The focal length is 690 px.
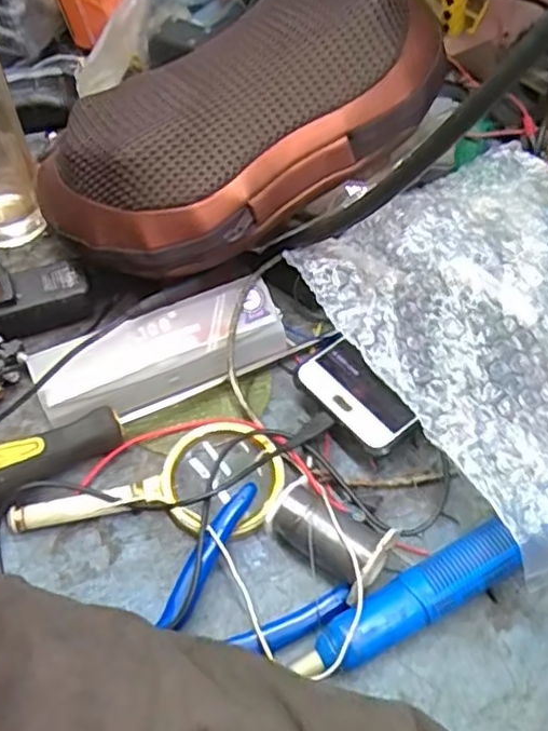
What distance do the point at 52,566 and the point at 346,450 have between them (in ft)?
0.582

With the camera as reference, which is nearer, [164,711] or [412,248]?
[164,711]

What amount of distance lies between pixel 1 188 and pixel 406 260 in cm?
31.7

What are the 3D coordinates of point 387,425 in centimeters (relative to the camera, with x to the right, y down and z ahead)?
(6.6, 3.5, 39.9)

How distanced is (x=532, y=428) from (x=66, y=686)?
0.232m

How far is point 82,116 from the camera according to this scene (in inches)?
16.66

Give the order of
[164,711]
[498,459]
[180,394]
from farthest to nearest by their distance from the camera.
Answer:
[180,394], [498,459], [164,711]

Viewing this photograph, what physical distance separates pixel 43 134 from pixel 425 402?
1.321 ft

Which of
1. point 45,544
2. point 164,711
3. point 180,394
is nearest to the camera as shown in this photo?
point 164,711

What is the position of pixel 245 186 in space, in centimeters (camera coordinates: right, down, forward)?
(-1.7, -10.5, 40.3)

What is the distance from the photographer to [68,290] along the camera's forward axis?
46.0 centimetres

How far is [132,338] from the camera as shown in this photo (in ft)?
1.401

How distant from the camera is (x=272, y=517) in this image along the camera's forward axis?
370 millimetres

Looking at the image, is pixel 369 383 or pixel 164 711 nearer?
pixel 164 711

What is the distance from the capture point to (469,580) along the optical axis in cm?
34.4

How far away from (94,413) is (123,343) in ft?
0.151

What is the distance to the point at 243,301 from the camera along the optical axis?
1.427ft

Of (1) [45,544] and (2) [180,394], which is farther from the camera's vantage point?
(2) [180,394]

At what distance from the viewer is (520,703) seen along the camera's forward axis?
33.6cm

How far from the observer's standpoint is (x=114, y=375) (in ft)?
1.384

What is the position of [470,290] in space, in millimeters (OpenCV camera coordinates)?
(108, -41, 374)

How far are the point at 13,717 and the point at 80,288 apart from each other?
11.02 inches

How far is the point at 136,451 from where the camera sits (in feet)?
1.368
